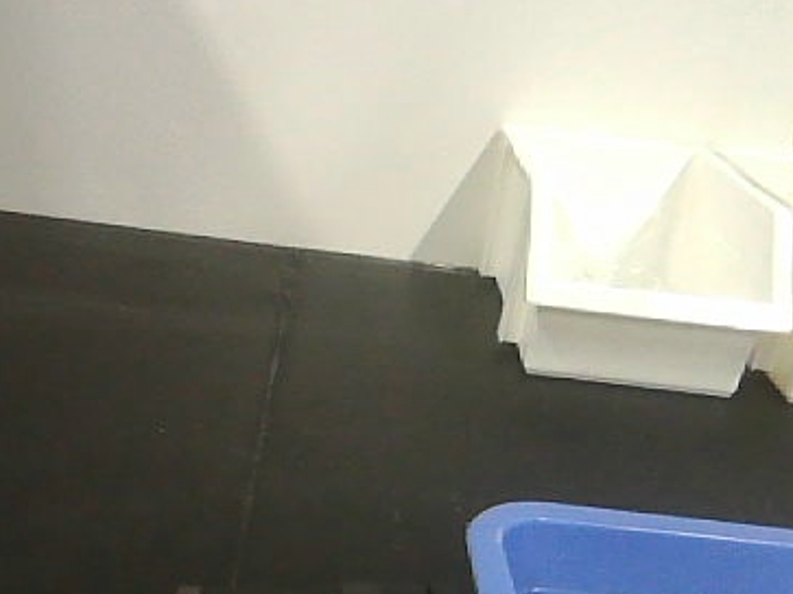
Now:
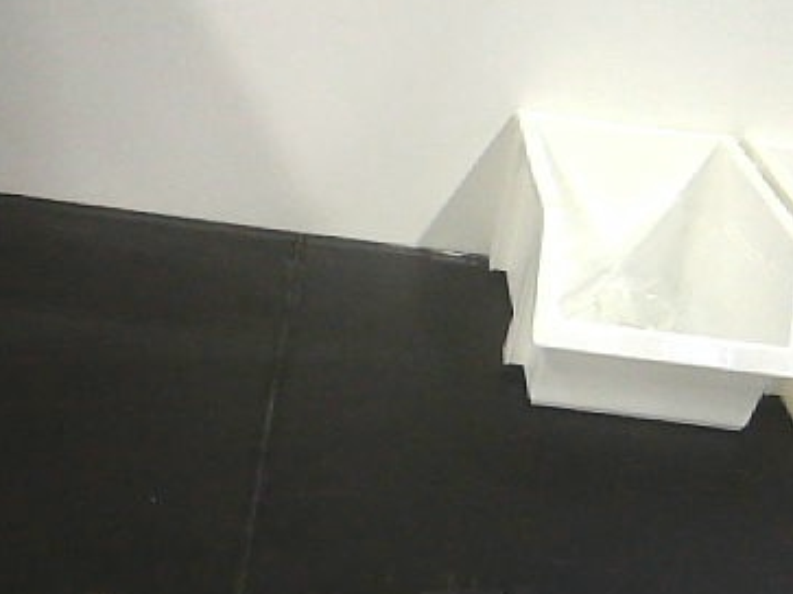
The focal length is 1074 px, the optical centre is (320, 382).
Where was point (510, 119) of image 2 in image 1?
[495, 134]
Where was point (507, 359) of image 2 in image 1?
[502, 337]
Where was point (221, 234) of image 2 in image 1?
[222, 246]
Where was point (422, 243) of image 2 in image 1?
[415, 257]
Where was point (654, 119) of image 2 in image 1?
[631, 133]
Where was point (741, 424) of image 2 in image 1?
[730, 390]
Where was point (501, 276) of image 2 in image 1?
[491, 281]
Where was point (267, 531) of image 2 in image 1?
[272, 459]
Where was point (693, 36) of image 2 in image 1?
[664, 54]
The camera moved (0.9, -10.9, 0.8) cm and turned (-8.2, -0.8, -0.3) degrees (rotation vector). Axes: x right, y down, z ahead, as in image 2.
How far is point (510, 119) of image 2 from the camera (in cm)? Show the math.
In image 1: (495, 134)
Lens distortion: small
With the camera's turn undone = (495, 134) rotated by (8.2, 0.8, 0.3) degrees = (520, -34)
Disparity in y = -34 − 119 = -153 px
Pixels from centre = -34 − 382 = -416 px
Depth = (focal length × move down − pixels from centre × move ahead) / disparity = (1074 × (-10.9) − (-416) × 0.8) / (-153) = (-11706.6 − (-332.8)) / (-153) = -11373.8 / (-153) = 74.3 cm
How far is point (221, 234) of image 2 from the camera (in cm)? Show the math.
In image 1: (222, 246)
Lens distortion: small
With the camera's turn undone = (222, 246) rotated by (8.2, 0.8, 0.3) degrees = (236, 86)
Disparity in y = 86 − 234 = -148 px
Pixels from centre = 86 − 382 = -296 px
Depth = (focal length × move down − pixels from centre × move ahead) / disparity = (1074 × (-10.9) − (-296) × 0.8) / (-148) = (-11706.6 − (-236.8)) / (-148) = -11469.8 / (-148) = 77.5 cm
